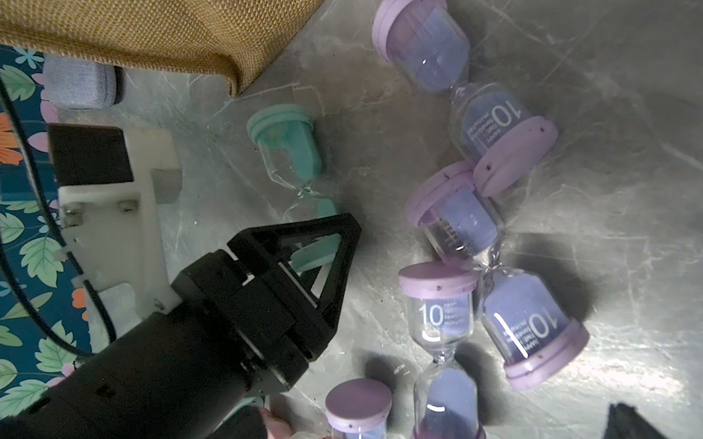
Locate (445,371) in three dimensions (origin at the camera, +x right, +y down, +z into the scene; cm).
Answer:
(5.4, 8.1, 18.9)

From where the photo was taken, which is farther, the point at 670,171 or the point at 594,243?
the point at 594,243

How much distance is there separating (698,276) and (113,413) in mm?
244

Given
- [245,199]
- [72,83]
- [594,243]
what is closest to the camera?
[594,243]

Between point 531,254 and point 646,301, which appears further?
point 531,254

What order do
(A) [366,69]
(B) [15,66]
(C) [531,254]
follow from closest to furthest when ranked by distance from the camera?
(C) [531,254] → (A) [366,69] → (B) [15,66]

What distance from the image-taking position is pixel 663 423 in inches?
5.35

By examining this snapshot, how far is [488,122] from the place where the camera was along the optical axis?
0.145 metres

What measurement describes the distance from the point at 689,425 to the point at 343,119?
25.3cm

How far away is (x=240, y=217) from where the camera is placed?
13.83 inches

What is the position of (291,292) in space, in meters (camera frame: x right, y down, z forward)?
(-0.028, 0.034, 0.185)

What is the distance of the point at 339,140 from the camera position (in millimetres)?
260

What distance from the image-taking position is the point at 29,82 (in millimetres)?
677

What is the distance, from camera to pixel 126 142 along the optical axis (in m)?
0.194

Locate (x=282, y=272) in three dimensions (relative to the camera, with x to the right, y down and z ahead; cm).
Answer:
(-3.3, 2.6, 18.9)

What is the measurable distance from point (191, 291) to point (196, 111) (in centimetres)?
25.4

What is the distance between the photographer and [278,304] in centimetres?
17.8

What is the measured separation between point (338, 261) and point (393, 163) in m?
0.069

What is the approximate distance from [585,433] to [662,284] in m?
0.085

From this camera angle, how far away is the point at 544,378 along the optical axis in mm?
134

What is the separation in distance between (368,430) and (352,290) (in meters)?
0.088

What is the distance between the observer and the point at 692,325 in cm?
12.6

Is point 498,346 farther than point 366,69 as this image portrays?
No
